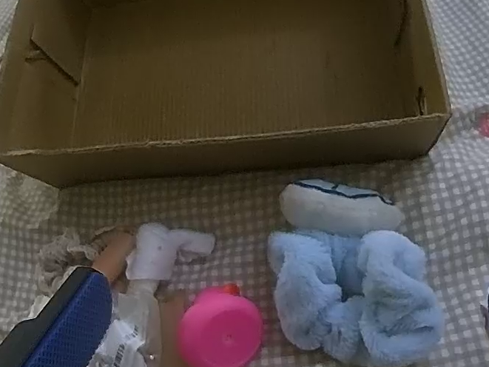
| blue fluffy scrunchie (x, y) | (355,301) |
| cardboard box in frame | YES |
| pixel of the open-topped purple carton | Open-topped purple carton not found |
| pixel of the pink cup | (222,332) |
